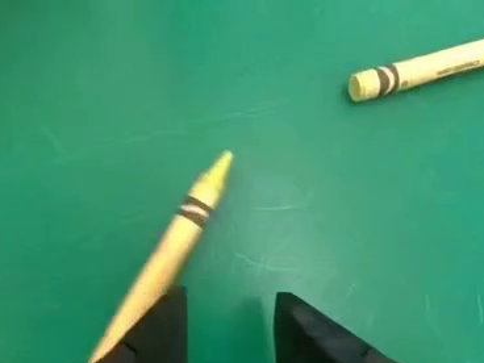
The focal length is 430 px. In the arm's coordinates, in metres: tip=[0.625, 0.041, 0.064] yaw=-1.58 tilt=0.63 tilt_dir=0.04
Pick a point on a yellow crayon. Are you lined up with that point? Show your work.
Yellow crayon: pixel (167, 250)
Spot straight below the gripper: (230, 318)
Error right in the picture: about -0.018 m
Error up in the picture: about 0.019 m
Picture right, in the arm's axes = (cos(yaw), sin(yaw)) = (cos(-1.58), sin(-1.58)) = (-0.009, -1.000)
Picture up, in the arm's axes = (-sin(yaw), cos(yaw)) = (1.000, -0.009)
Move = error right * picture right + error up * picture up = -0.018 * (-0.009, -1.000) + 0.019 * (1.000, -0.009) = (0.019, 0.018) m
New position = tip + move = (0.625, 0.041) + (0.019, 0.018) = (0.644, 0.059) m
Distance to move = sqrt(0.019^2 + 0.018^2) = 0.026 m
Lined up (within 0.02 m)? 0.026 >= 0.02, so no
